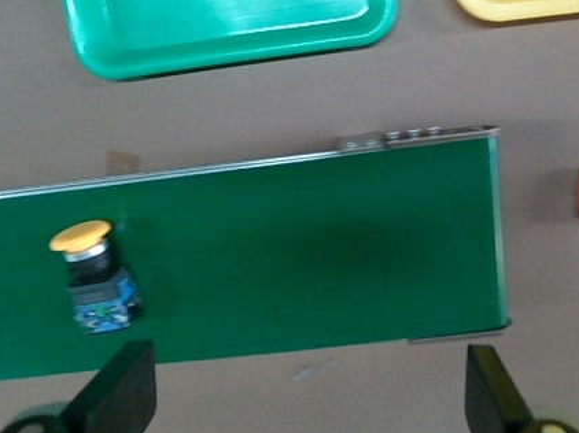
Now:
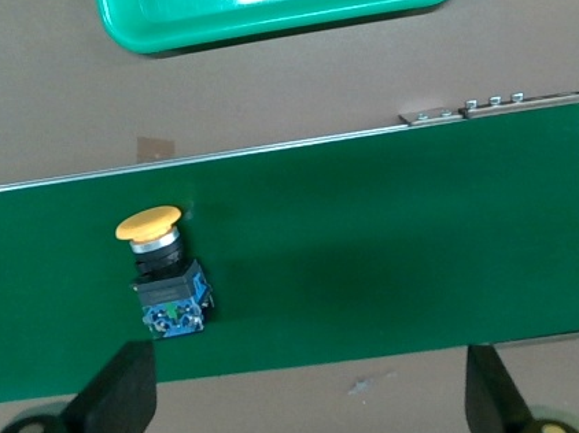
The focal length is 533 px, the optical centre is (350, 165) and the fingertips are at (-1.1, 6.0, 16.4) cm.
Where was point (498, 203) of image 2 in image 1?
[413, 221]
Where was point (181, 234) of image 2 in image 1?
[112, 245]
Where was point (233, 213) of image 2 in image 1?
[161, 227]
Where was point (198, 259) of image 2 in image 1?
[126, 266]
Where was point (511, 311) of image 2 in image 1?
[421, 313]
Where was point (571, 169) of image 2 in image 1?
[478, 193]
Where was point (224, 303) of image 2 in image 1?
[149, 303]
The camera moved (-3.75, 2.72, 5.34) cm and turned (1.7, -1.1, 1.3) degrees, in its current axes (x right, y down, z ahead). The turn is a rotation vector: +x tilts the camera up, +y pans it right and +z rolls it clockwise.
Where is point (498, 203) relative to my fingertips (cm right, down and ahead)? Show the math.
Same point in image 1: (413, 221)
Lens distortion: small
With the camera's turn undone = (413, 221) rotated by (-1.7, 1.1, -1.3) degrees = (425, 236)
Shift in x = 425 - 498 = -73 px
Pixels from centre = 425 - 350 = 75 px
Depth = (focal length * move right - pixels from centre * move ahead) / shift = (533 * (-3.75) - 75 * 5.34) / (-73) = (-1998.75 - 400.5) / (-73) = -2399.25 / (-73) = 32.9 cm
Right of the camera = (x - centre x) * depth / focal length = (498 - 350) * 32.9 / 533 = 9.1 cm
Down from the camera = (y - centre y) * depth / focal length = (203 - 165) * 32.9 / 533 = 2.3 cm
Offset = (right, down, depth) - fingertips = (9.1, 2.3, 32.9) - (-1.1, 6.0, 16.4) = (10.2, -3.7, 16.5) cm
Between the fingers? no
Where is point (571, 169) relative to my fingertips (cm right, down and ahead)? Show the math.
Same point in image 1: (478, 193)
Lens distortion: small
With the camera's turn undone = (478, 193) rotated by (-1.7, 1.1, -1.3) degrees = (490, 206)
Shift in x = 490 - 571 = -81 px
Pixels from centre = 490 - 350 = 140 px
Depth = (focal length * move right - pixels from centre * move ahead) / shift = (533 * (-3.75) - 140 * 5.34) / (-81) = (-1998.75 - 747.6) / (-81) = -2746.35 / (-81) = 33.9 cm
Right of the camera = (x - centre x) * depth / focal length = (571 - 350) * 33.9 / 533 = 14.1 cm
Down from the camera = (y - centre y) * depth / focal length = (169 - 165) * 33.9 / 533 = 0.3 cm
Offset = (right, down, depth) - fingertips = (14.1, 0.3, 33.9) - (-1.1, 6.0, 16.4) = (15.2, -5.7, 17.5) cm
Between the fingers? no
